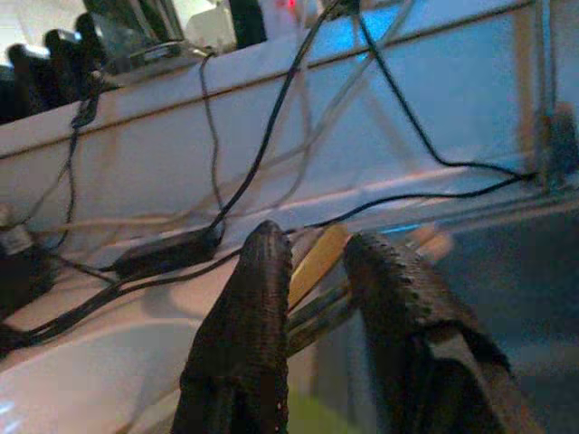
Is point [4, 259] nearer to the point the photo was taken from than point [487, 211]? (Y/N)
N
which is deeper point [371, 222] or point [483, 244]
point [371, 222]
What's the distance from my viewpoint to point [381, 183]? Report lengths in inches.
18.3
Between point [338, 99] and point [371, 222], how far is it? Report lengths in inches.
5.9
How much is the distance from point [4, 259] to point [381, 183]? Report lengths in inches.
19.3
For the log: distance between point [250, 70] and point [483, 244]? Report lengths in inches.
12.4
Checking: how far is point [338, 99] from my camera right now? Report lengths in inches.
16.8
